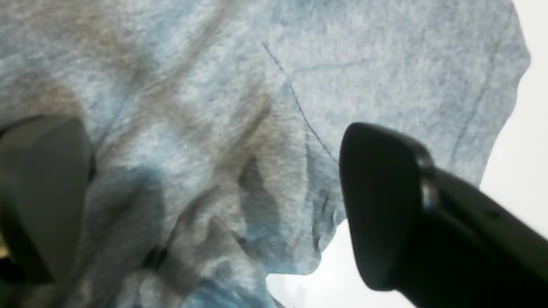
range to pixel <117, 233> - 14.7 centimetres
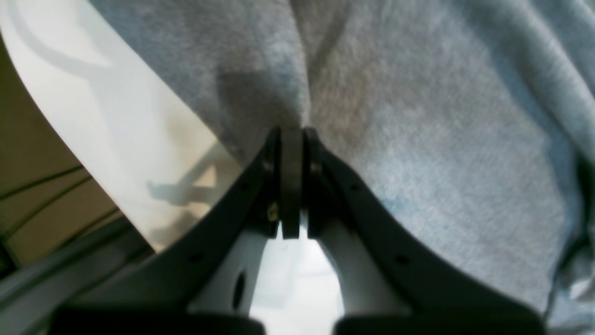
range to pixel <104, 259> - 25.2 centimetres
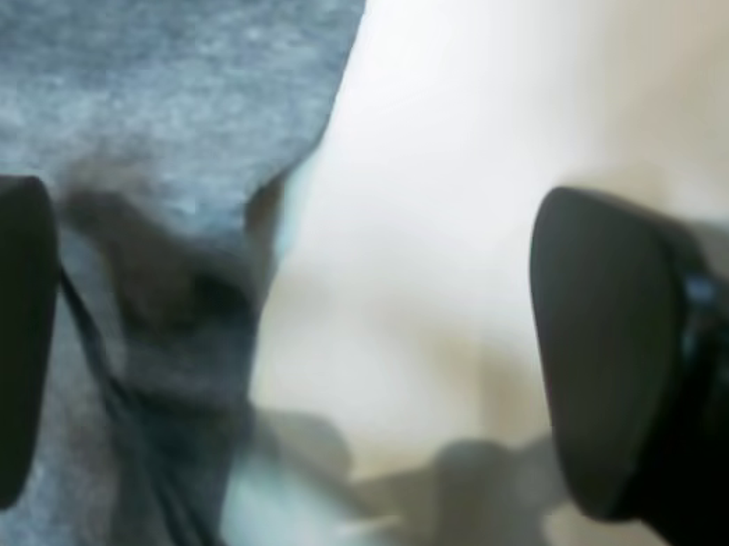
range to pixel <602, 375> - 8.3 centimetres
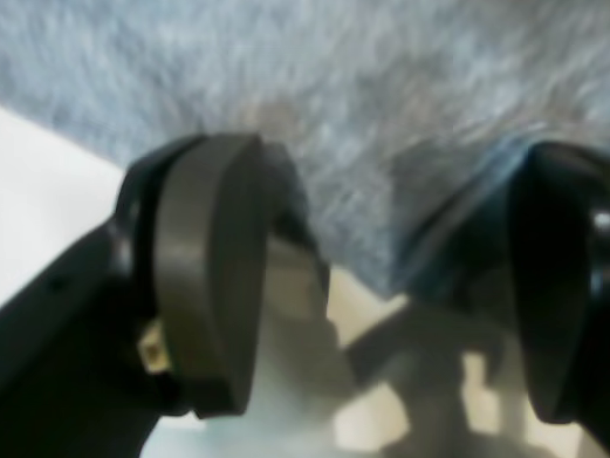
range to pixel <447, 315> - 12.1 centimetres
